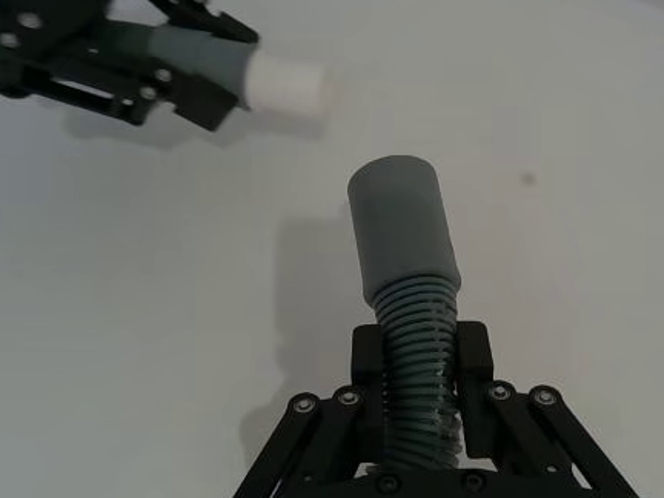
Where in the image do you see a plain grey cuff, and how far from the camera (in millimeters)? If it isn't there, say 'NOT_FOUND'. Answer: (x=400, y=226), 173 millimetres
